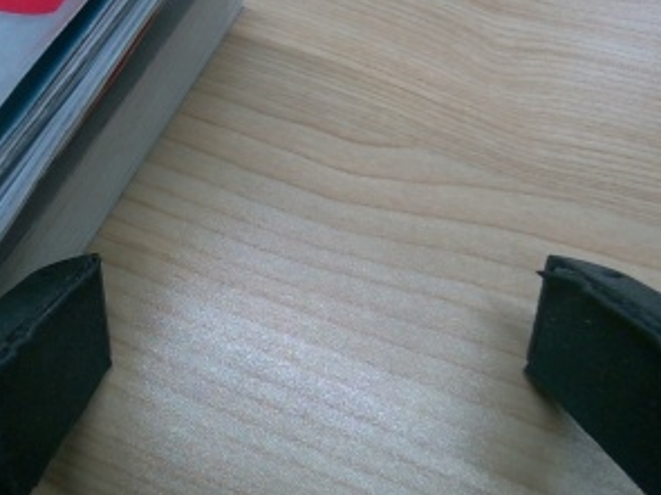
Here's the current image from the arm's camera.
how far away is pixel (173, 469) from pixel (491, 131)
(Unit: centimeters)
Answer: 11.0 centimeters
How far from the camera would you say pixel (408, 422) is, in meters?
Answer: 0.096 meters
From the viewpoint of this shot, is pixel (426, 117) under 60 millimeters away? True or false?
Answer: false
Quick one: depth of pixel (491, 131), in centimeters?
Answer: 13.2 centimeters
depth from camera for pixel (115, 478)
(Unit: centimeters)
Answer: 8.6 centimeters
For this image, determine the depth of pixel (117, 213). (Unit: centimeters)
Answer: 11.1 centimeters
